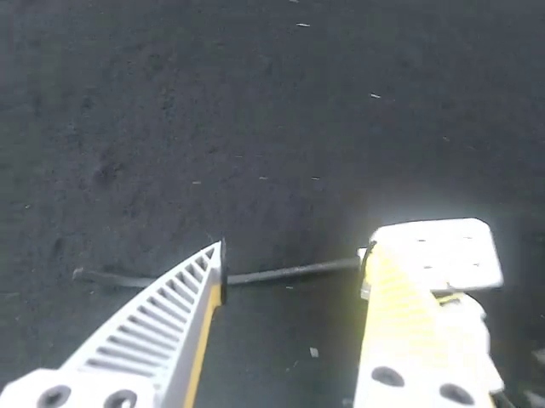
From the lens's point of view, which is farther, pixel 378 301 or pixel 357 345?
pixel 357 345

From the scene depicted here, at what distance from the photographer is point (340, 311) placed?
186mm

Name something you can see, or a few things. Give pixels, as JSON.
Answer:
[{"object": "plug", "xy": [434, 250]}]

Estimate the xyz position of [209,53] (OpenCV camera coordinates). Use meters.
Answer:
(-0.035, -0.096, 0.255)

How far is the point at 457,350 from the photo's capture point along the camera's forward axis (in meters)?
0.080

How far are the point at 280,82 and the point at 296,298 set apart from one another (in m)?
0.136

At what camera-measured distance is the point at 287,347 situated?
180 mm

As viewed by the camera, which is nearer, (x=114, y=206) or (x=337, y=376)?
(x=337, y=376)

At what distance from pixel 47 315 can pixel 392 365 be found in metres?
0.172

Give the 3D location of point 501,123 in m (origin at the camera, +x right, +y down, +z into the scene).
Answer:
(0.143, -0.045, 0.233)

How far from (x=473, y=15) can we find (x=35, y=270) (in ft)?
1.048

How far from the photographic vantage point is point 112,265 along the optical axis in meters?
0.196

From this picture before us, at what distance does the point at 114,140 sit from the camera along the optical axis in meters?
0.229

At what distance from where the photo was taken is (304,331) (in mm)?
182

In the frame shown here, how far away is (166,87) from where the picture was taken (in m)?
0.243

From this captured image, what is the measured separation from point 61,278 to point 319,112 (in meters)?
0.169

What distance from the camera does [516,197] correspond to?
0.695ft

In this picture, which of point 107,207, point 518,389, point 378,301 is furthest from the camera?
point 107,207
